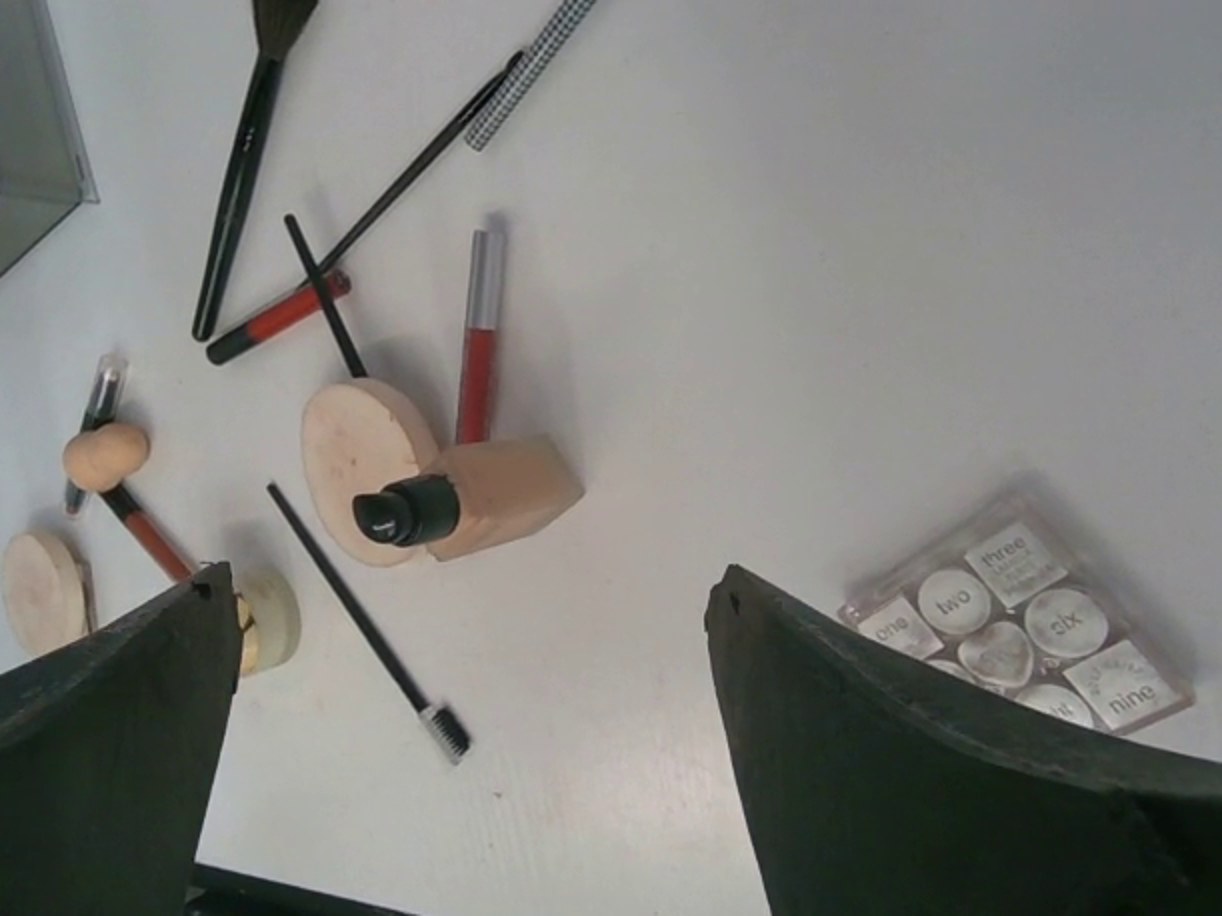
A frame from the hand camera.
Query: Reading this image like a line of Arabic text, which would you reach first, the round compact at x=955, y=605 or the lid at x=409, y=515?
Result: the round compact
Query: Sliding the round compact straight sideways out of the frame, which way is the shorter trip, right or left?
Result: right
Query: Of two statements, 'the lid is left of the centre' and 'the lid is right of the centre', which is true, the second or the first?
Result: the first
